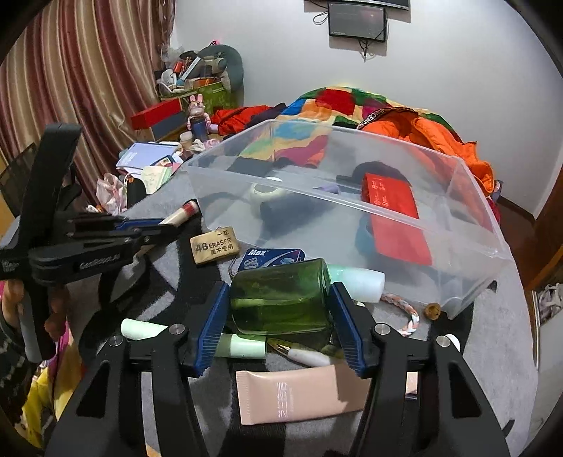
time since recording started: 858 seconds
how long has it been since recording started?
858 seconds
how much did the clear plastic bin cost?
i can't tell its price from the photo.
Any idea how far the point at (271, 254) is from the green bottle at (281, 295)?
about 2.6 in
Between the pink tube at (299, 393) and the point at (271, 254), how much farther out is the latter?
about 3.2 in
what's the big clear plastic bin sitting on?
a grey table
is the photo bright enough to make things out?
yes, it's well lit
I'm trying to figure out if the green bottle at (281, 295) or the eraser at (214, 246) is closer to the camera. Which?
the green bottle
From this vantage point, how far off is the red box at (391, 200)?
about 7.6 in
